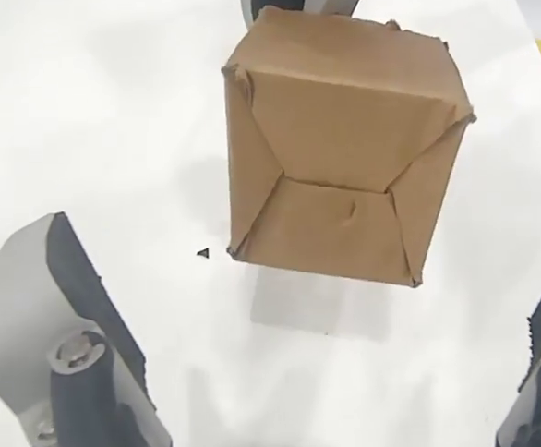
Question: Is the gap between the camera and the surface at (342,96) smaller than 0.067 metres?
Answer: No

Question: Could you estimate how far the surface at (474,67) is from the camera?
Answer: 0.413 metres

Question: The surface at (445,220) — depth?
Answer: 0.306 metres

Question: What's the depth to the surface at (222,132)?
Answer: 0.347 metres

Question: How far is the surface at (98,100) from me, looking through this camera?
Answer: 0.362 metres

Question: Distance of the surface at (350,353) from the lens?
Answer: 0.250 metres

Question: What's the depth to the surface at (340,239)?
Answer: 0.173 metres

